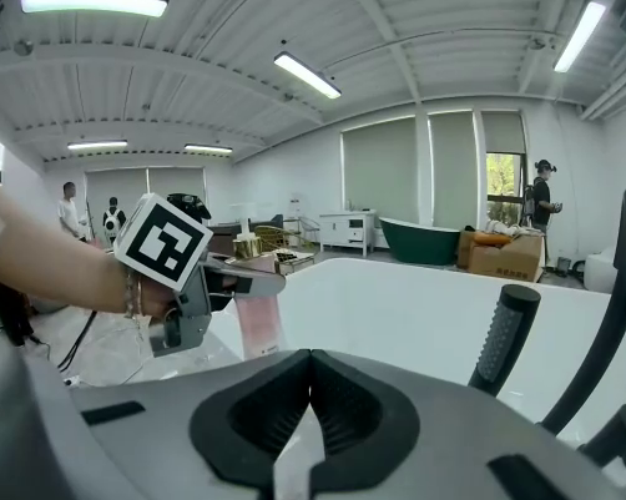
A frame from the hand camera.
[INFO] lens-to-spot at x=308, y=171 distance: 13.7 ft
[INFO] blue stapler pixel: Not found
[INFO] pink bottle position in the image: x=257, y=324
